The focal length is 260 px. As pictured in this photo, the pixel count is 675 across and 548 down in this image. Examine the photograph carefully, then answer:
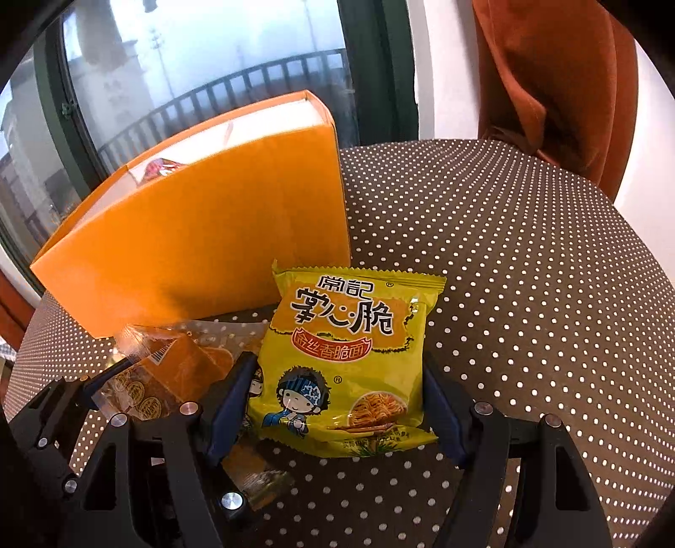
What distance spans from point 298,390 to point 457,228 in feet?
0.647

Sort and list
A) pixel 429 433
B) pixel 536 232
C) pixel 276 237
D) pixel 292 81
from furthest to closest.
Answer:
pixel 292 81 → pixel 536 232 → pixel 276 237 → pixel 429 433

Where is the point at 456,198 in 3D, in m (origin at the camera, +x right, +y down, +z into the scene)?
(0.129, -0.097, 0.242)

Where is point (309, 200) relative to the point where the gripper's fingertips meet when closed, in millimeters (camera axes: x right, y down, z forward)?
(-15, -83, 0)

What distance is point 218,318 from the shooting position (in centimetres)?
18.8

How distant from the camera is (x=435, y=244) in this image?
20.3 cm

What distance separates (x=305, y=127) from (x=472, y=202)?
8.13 inches

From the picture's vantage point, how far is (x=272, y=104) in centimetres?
25.6

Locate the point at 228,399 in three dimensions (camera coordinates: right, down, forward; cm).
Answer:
(-3.7, 3.8, 7.8)

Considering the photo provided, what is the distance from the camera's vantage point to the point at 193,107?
1352 millimetres

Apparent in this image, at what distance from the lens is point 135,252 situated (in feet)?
0.418

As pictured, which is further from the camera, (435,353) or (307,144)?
(435,353)

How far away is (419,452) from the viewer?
109 millimetres

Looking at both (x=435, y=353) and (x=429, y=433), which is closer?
(x=429, y=433)

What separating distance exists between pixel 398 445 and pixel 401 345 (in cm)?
4.0

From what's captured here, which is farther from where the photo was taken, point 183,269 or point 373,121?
point 373,121

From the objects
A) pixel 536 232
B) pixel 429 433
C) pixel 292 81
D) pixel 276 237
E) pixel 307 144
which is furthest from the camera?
pixel 292 81

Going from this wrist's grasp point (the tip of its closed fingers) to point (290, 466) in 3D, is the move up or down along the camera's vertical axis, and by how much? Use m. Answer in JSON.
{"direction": "down", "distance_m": 0.058}

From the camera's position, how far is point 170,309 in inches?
6.89

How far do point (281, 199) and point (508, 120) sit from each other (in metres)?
0.466

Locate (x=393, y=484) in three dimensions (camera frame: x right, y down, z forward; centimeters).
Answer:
(2.9, 9.8, 10.0)

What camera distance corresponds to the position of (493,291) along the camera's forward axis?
6.44 inches

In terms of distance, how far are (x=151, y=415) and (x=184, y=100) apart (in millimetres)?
2155

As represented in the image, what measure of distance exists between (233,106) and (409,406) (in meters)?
2.073

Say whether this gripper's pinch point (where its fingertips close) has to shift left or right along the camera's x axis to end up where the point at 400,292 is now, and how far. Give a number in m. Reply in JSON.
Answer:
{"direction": "right", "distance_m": 0.029}

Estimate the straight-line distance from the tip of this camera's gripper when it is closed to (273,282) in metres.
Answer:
0.072

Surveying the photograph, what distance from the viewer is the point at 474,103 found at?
343 millimetres
